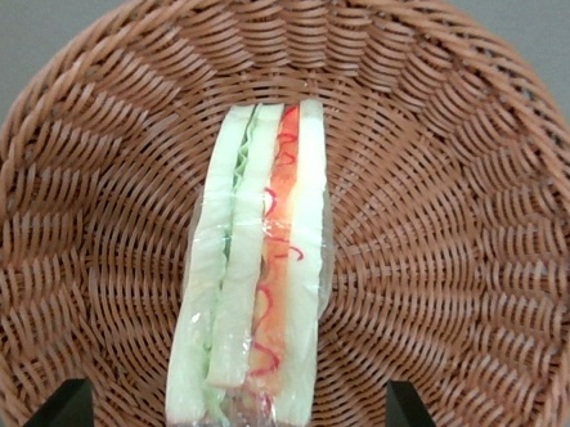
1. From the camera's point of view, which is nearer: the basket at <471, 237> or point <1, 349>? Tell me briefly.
Point <1, 349>, it seems.
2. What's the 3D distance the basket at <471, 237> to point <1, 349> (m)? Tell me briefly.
~0.242 meters
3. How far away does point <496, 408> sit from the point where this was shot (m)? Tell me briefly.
0.250 meters from the camera.
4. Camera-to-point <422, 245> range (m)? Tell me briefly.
Roughly 0.264 meters from the viewpoint.
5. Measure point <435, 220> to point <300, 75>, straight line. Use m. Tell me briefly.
Around 0.103 meters.
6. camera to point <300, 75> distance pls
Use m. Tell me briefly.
About 0.258 meters from the camera.
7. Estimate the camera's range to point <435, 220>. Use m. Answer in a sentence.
It's about 0.263 meters away.
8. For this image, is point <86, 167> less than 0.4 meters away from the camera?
yep
